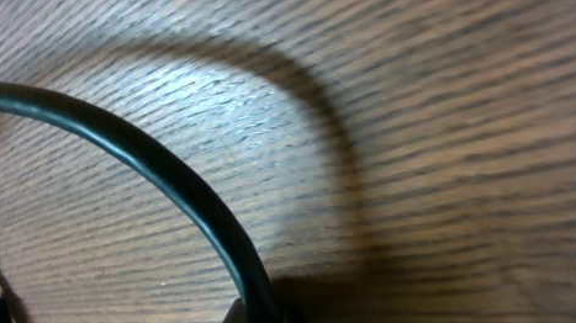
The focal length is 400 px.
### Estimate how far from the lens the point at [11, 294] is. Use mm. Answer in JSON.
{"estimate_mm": 161}

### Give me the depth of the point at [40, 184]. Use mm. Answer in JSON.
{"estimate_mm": 121}

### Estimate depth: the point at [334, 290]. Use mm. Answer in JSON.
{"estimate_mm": 88}

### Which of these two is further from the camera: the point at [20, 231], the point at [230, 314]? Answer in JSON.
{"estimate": "point at [20, 231]"}

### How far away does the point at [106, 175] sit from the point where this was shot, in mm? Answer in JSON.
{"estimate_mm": 106}

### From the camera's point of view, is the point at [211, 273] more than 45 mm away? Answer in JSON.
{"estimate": true}

